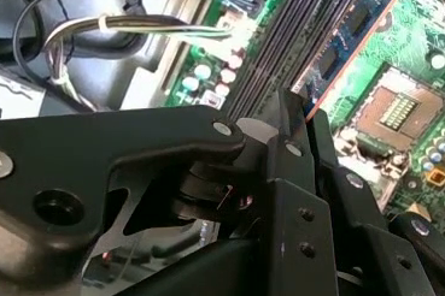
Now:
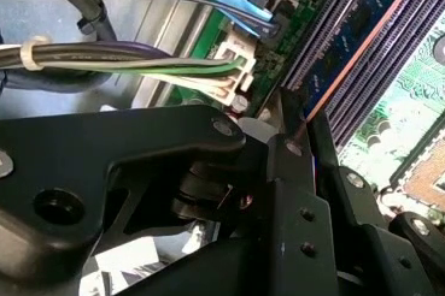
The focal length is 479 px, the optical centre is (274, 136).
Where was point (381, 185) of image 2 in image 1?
[340, 123]
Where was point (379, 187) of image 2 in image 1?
[338, 124]
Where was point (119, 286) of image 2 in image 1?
hidden
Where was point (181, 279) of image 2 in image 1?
on the gripper
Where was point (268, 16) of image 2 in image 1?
out of view
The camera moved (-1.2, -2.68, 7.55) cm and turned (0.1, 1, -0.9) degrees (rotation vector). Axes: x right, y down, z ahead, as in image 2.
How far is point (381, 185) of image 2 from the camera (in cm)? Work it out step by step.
Same point in image 1: (340, 123)
Lens distortion: small
With the camera's turn undone = (340, 123) rotated by (-0.1, -1, 0.9) degrees = (332, 125)
Disparity in y = 125 - 185 = -60 px
Pixels from centre = 125 - 136 = -11 px
Depth = (focal length * move down - pixels from centre * move ahead) / disparity = (479 * (-2.68) - (-11) * 7.55) / (-60) = (-1283.72 - (-83.05)) / (-60) = -1200.67 / (-60) = 20.0 cm
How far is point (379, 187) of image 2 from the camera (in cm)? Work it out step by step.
Same point in image 1: (338, 124)
Lens distortion: small
With the camera's turn undone = (338, 124) rotated by (-0.1, -1, 0.9) degrees = (330, 126)
Disparity in y = 126 - 187 = -61 px
Pixels from centre = 126 - 136 = -10 px
Depth = (focal length * move down - pixels from centre * move ahead) / disparity = (479 * (-2.68) - (-10) * 7.55) / (-61) = (-1283.72 - (-75.5)) / (-61) = -1208.22 / (-61) = 19.8 cm
